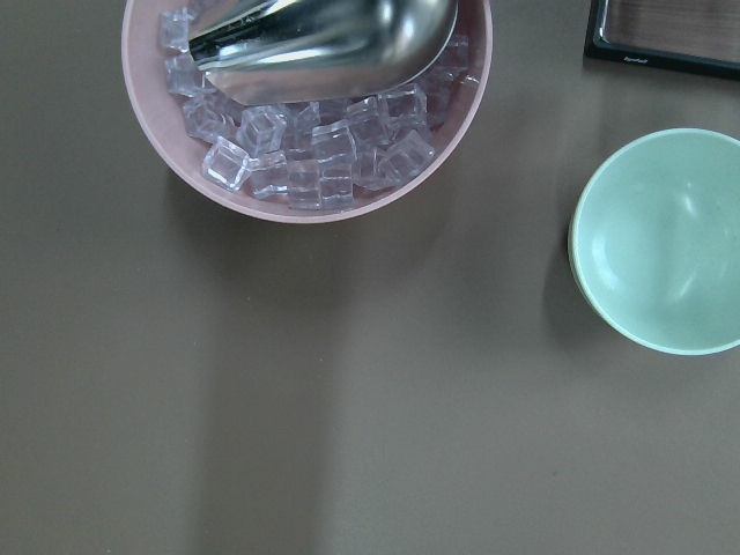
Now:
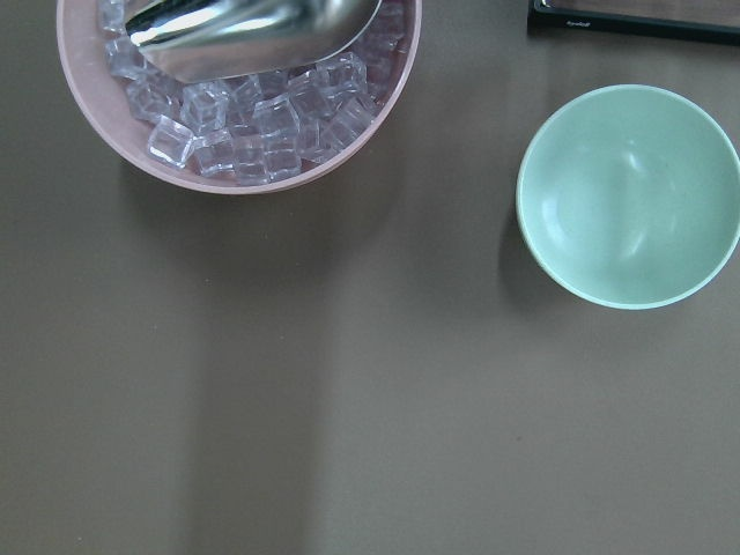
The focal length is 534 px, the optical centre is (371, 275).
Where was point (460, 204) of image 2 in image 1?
[508, 235]
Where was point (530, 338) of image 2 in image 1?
[571, 374]
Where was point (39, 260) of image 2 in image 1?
[80, 270]
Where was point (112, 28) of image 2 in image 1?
[173, 46]
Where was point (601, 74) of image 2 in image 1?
[656, 111]
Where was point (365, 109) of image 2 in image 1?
[423, 139]
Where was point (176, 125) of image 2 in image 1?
[231, 146]
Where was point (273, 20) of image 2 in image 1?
[340, 48]
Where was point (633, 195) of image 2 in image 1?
[683, 236]
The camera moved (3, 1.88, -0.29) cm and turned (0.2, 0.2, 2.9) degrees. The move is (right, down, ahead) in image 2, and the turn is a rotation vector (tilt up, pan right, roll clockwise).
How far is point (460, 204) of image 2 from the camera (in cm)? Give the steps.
Same point in image 1: (508, 235)
Lens distortion: small
Without the rotation = (508, 235) rotated by (-0.2, -0.2, -2.9) degrees = (504, 230)
Disparity in x = 504 - 460 = 44 px
Pixels from centre = 504 - 371 = 133 px
Depth = (focal length × move right - pixels from centre × move ahead) / disparity = (534 × 3 - 133 × (-0.29)) / 44 = (1602 - (-38.57)) / 44 = 1640.57 / 44 = 37.3 cm
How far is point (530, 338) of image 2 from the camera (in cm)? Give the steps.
Same point in image 1: (571, 374)
Lens distortion: small
Without the rotation = (571, 374) rotated by (-0.2, -0.2, -2.9) degrees = (574, 366)
Disparity in x = 574 - 530 = 44 px
Pixels from centre = 574 - 371 = 203 px
Depth = (focal length × move right - pixels from centre × move ahead) / disparity = (534 × 3 - 203 × (-0.29)) / 44 = (1602 - (-58.87)) / 44 = 1660.87 / 44 = 37.7 cm
